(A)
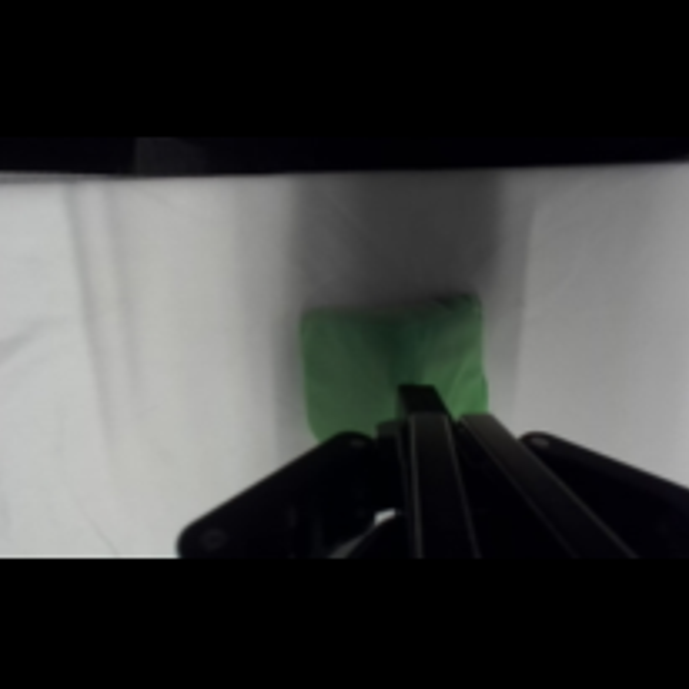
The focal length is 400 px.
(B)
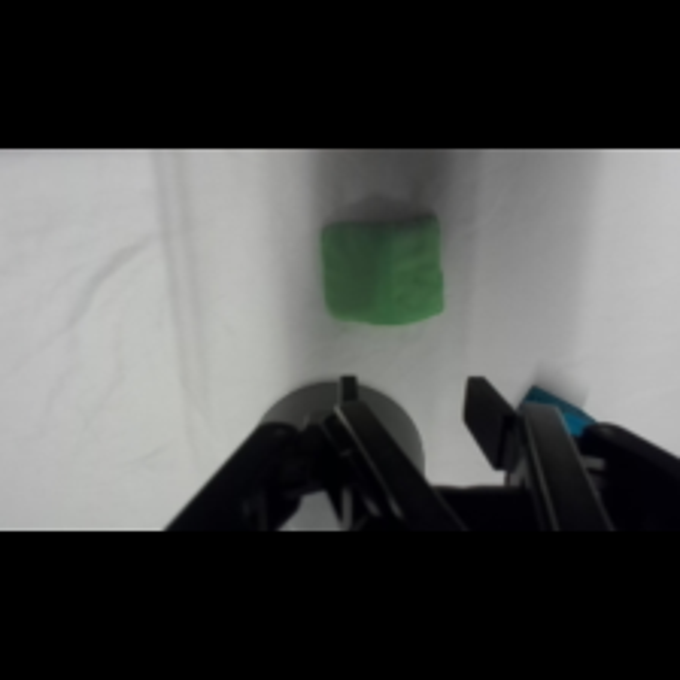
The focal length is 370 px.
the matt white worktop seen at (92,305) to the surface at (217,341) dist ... 112 millimeters
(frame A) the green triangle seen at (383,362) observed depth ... 193 millimeters
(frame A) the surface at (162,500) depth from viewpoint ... 243 millimeters
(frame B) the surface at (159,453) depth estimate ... 360 millimeters
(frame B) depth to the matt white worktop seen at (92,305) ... 324 millimeters
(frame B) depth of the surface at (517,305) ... 323 millimeters
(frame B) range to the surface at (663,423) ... 350 millimeters
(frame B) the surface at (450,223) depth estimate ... 307 millimeters
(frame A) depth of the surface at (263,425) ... 234 millimeters
